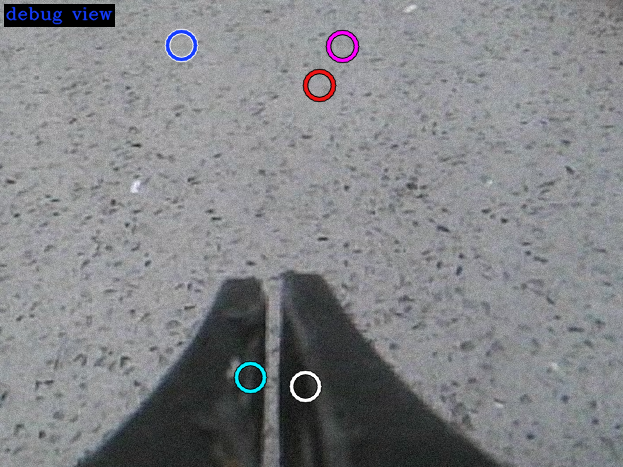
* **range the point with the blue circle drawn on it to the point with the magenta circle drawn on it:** 0.053 metres
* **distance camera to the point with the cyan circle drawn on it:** 0.087 metres
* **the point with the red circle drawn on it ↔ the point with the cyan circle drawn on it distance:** 0.179 metres
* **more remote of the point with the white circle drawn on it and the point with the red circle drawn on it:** the point with the red circle drawn on it
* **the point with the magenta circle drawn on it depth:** 0.274 metres
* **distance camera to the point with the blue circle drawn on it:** 0.279 metres
